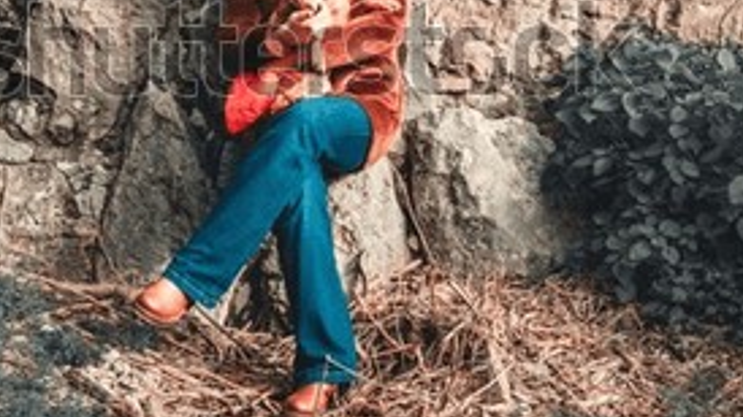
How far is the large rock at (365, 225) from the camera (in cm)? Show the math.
Opposite edges: (361, 172), (382, 285)
Physical span ≈ 34.8 cm
Span in the image = sqrt((382 - 361)^2 + (285 - 172)^2) = 115 px
Focal length ≈ 1790 px
Depth = focal length * physical span / span in the image = 1790 * 34.8 / 115 = 541.7 cm
